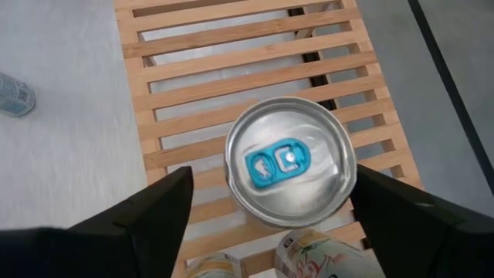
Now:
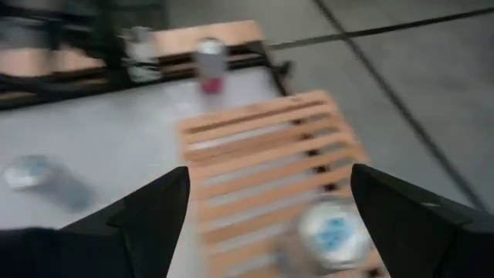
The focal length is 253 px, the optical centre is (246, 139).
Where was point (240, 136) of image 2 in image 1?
[212, 26]
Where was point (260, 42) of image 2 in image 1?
out of view
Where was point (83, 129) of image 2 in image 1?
[17, 12]
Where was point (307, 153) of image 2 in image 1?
[302, 57]
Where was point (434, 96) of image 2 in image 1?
[469, 13]
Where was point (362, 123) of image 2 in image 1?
[376, 40]
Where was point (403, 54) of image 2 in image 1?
out of view
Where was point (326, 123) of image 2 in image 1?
[335, 16]
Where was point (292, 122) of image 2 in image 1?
[288, 11]
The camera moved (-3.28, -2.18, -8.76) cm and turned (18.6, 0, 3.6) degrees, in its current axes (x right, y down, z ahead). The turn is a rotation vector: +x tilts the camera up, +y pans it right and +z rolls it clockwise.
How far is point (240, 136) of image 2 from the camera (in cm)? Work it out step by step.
Same point in image 1: (212, 26)
Lens distortion: small
Without the rotation = (212, 26) rotated by (-18.6, 0, -3.6) degrees = (211, 117)
Shift in x = 211 - 240 = -29 px
Pixels from centre = 211 - 246 = -35 px
Depth = (focal length * move right - pixels from centre * move ahead) / shift = (253 * (-3.28) - (-35) * (-8.76)) / (-29) = (-829.84 - 306.6) / (-29) = -1136.44 / (-29) = 39.2 cm
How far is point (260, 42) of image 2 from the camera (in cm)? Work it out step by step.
Same point in image 1: out of view, so can't triangulate
Estimated depth ≈ 68.4 cm
